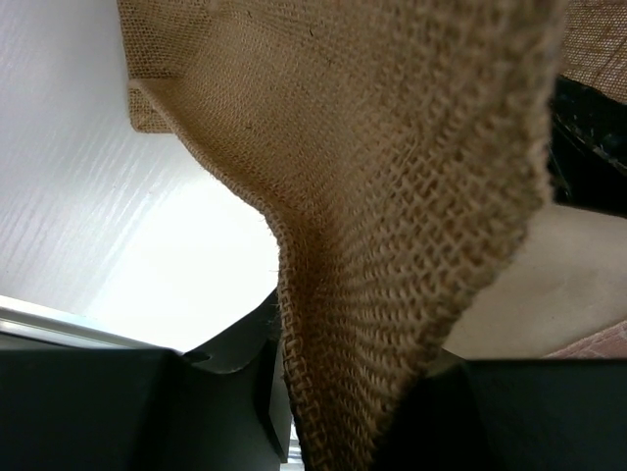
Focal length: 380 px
Estimate the left/right move needed to align the gripper with the canvas bag at column 392, row 177.
Answer:
0.014 metres to the right.
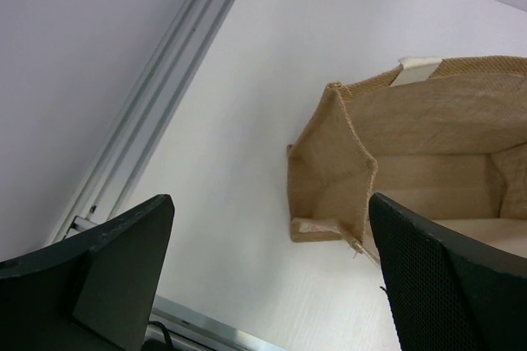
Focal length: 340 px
Estimate the left/right move needed to align the gripper with the bag at column 418, row 142.
1) 0.220 metres to the left
2) 0.220 metres to the right
Answer:
2
